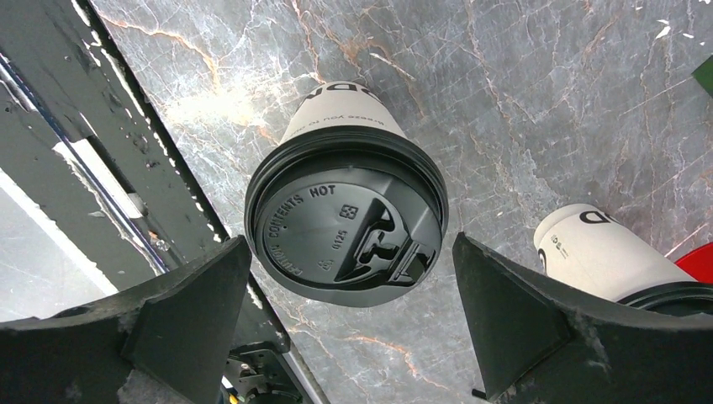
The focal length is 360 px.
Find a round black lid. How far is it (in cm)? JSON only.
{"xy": [347, 204], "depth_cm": 14.0}
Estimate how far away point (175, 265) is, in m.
0.320
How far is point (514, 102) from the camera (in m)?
0.250
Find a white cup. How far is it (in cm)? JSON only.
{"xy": [595, 256], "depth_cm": 25.4}
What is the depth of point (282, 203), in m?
0.140
